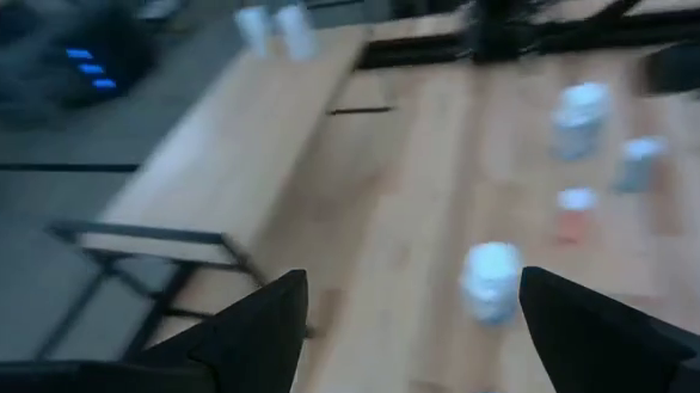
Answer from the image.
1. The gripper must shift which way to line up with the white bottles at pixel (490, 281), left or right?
Right, as far as I can tell.
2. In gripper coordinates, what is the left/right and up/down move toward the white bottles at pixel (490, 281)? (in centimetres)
The gripper should go 8.5 cm right and 10.6 cm down.
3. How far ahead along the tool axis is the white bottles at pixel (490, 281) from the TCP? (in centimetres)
19.4 cm forward.
